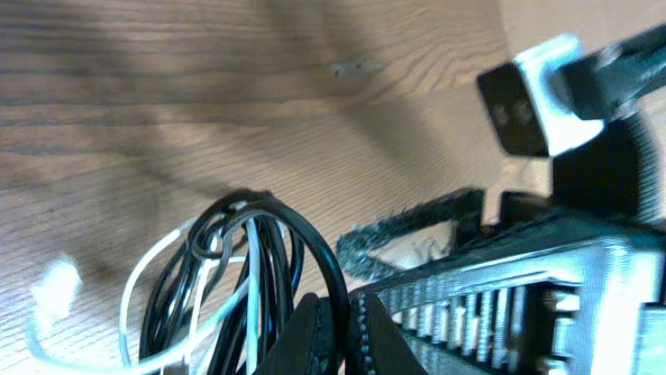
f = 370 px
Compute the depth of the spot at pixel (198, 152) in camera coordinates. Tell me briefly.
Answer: Around 27 centimeters.
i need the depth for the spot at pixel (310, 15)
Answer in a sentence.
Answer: That's 36 centimeters.
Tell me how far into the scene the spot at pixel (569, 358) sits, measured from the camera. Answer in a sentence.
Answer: Its depth is about 10 centimeters.
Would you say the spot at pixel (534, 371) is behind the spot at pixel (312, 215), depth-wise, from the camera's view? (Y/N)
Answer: N
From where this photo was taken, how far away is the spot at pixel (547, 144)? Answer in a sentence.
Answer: Its depth is about 14 centimeters.
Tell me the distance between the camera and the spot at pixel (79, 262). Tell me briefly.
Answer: 22 centimeters from the camera.
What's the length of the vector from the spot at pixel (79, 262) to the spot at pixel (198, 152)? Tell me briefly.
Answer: Roughly 10 centimeters.
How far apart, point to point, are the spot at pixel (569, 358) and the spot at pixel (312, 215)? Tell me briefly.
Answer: Approximately 26 centimeters.
